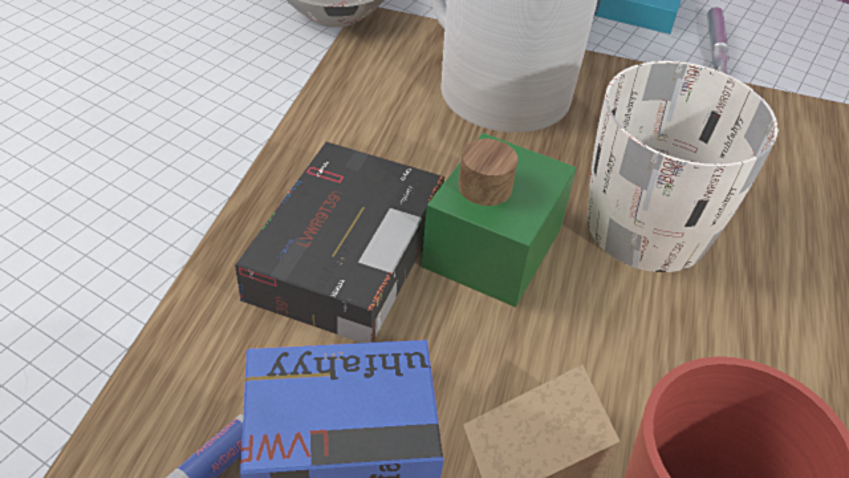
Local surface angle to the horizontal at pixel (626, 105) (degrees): 86
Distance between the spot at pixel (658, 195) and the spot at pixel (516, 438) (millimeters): 140
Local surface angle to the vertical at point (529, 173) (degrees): 90
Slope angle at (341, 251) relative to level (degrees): 0
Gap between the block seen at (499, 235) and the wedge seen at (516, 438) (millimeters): 60
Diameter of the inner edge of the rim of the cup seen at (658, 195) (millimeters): 84
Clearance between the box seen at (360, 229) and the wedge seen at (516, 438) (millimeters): 61
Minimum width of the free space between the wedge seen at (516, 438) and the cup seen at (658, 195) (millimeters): 95
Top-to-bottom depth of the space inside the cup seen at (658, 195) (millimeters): 77
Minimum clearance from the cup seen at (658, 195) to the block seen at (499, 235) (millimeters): 10
